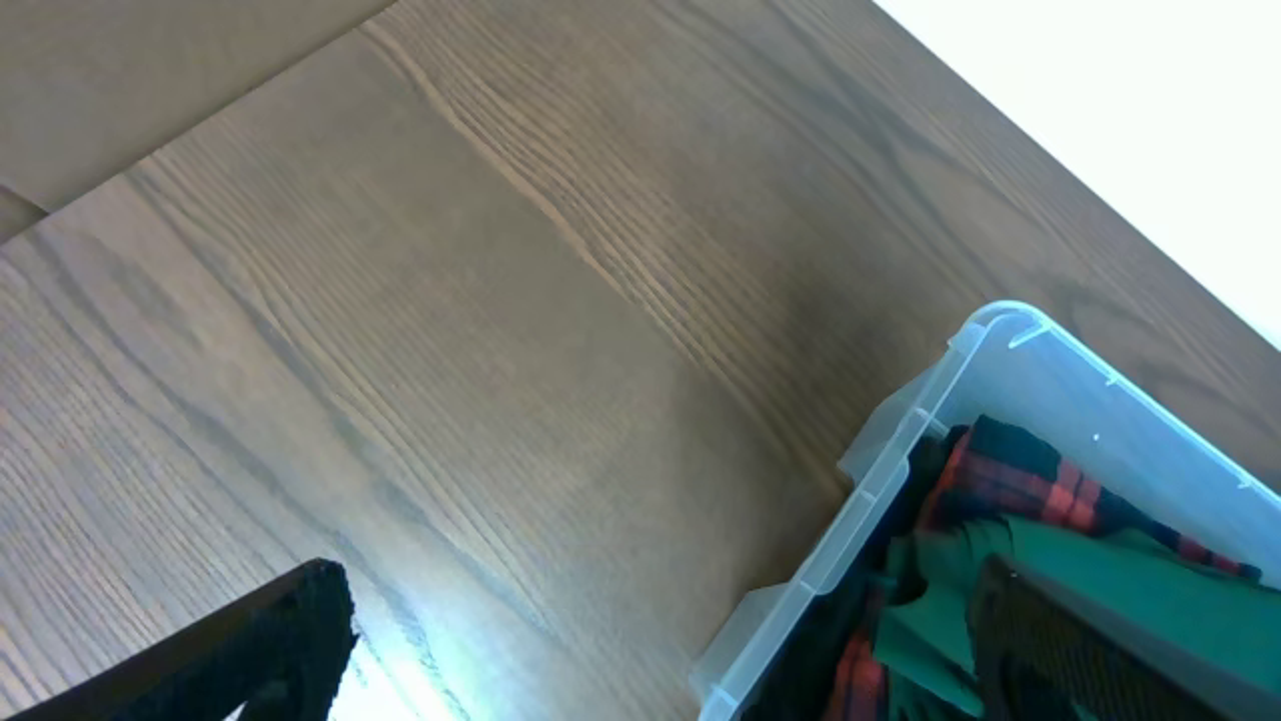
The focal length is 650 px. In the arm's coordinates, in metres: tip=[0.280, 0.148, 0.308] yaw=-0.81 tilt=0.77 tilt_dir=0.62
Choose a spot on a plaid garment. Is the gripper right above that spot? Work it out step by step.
Plaid garment: pixel (1007, 477)
Spot straight below the gripper: (567, 571)
Gap right in the picture ≈ 0.236 m
Gap up in the picture ≈ 0.052 m
Picture right, in the arm's axes = (cos(yaw), sin(yaw)) = (cos(-0.81), sin(-0.81)) = (0.689, -0.724)
Picture up, in the arm's axes = (-sin(yaw), cos(yaw)) = (0.724, 0.689)
Move = gap right × picture right + gap up × picture up = 0.236 × (0.689, -0.724) + 0.052 × (0.724, 0.689) = (0.200, -0.135) m
New position = tip + move = (0.280, 0.148) + (0.200, -0.135) = (0.480, 0.013) m
Distance to move = √(0.200² + (-0.135)²) = 0.241 m
Lined up (within 0.02 m)? 0.241 ≥ 0.02, so no
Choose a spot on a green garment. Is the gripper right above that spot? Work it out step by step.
Green garment: pixel (1211, 611)
Spot straight below the gripper: (567, 571)
Gap right in the picture ≈ 0.294 m
Gap up in the picture ≈ -0.015 m
Picture right, in the arm's axes = (cos(yaw), sin(yaw)) = (cos(-0.81), sin(-0.81)) = (0.689, -0.724)
Picture up, in the arm's axes = (-sin(yaw), cos(yaw)) = (0.724, 0.689)
Move = gap right × picture right + gap up × picture up = 0.294 × (0.689, -0.724) + (-0.015) × (0.724, 0.689) = (0.192, -0.223) m
New position = tip + move = (0.280, 0.148) + (0.192, -0.223) = (0.472, -0.075) m
Distance to move = √(0.192² + (-0.223)²) = 0.294 m
Lined up (within 0.02 m)? 0.294 ≥ 0.02, so no
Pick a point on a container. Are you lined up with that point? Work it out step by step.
Container: pixel (1015, 371)
Spot straight below the gripper: (567, 571)
Gap right in the picture ≈ 0.242 m
Gap up in the picture ≈ 0.109 m
Picture right, in the arm's axes = (cos(yaw), sin(yaw)) = (cos(-0.81), sin(-0.81)) = (0.689, -0.724)
Picture up, in the arm's axes = (-sin(yaw), cos(yaw)) = (0.724, 0.689)
Move = gap right × picture right + gap up × picture up = 0.242 × (0.689, -0.724) + 0.109 × (0.724, 0.689) = (0.246, -0.100) m
New position = tip + move = (0.280, 0.148) + (0.246, -0.100) = (0.526, 0.048) m
Distance to move = √(0.246² + (-0.100)²) = 0.266 m
Lined up (within 0.02 m)? 0.266 ≥ 0.02, so no
